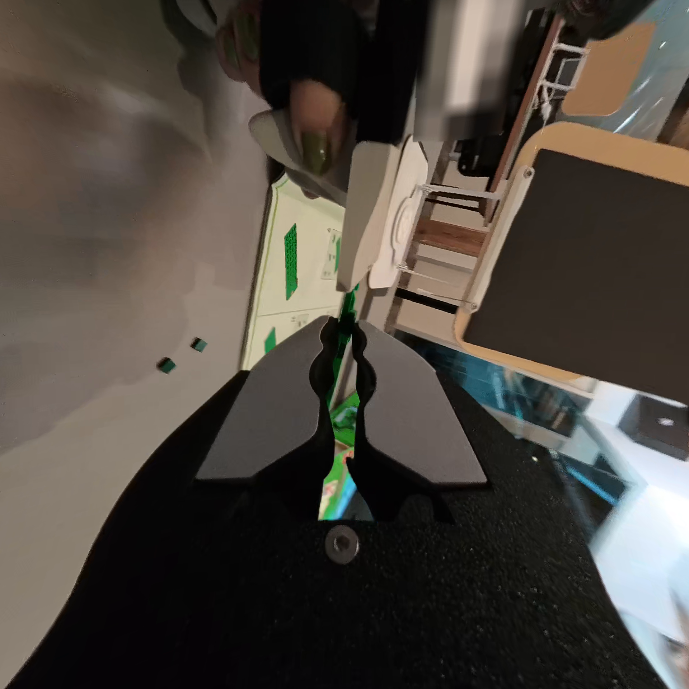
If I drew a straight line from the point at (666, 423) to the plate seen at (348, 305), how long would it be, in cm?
419.6 cm
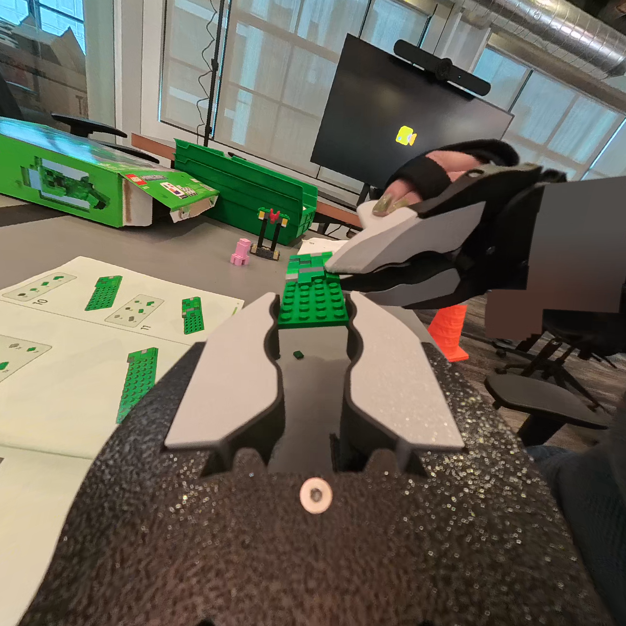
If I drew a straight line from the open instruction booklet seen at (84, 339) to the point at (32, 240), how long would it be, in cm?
19.3 cm
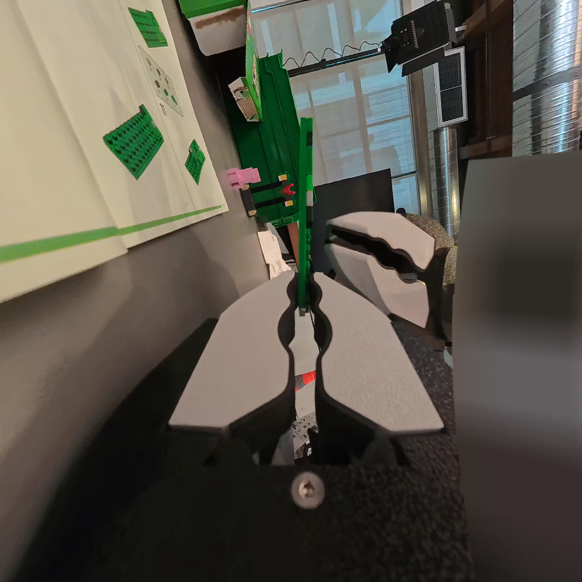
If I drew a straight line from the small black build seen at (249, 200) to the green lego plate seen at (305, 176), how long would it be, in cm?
33.6 cm
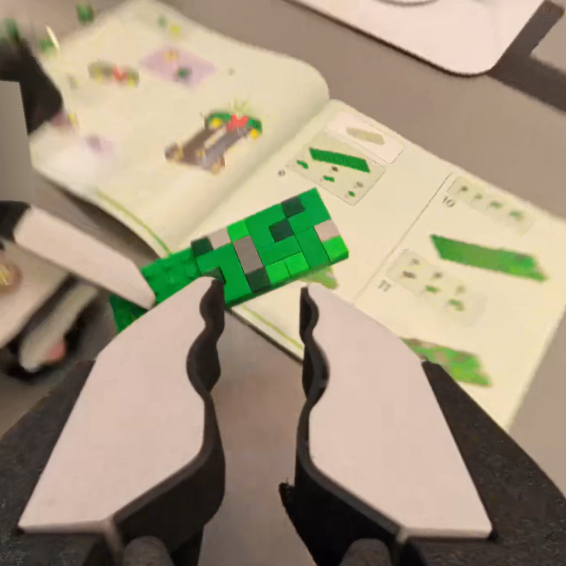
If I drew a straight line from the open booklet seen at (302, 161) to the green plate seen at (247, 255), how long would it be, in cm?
14.3 cm
